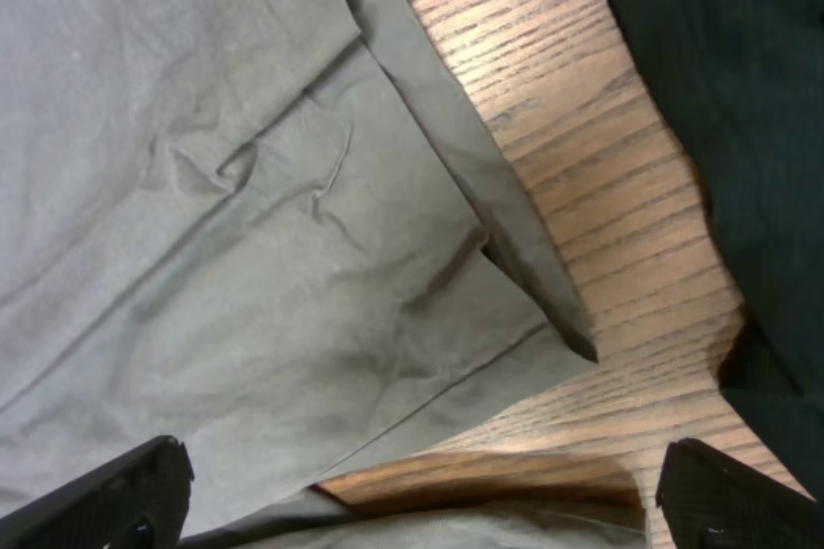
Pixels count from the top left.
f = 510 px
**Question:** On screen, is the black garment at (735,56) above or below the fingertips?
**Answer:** Above

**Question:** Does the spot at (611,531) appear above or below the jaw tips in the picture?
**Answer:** Below

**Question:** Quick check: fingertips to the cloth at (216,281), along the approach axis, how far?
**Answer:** 11.9cm

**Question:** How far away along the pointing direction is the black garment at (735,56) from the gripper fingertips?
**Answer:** 9.6cm

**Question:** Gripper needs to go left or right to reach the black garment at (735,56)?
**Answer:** Right

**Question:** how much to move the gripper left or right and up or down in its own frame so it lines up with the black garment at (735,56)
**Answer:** 9.4cm to the right, 6.9cm up

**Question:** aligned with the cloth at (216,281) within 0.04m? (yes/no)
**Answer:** No

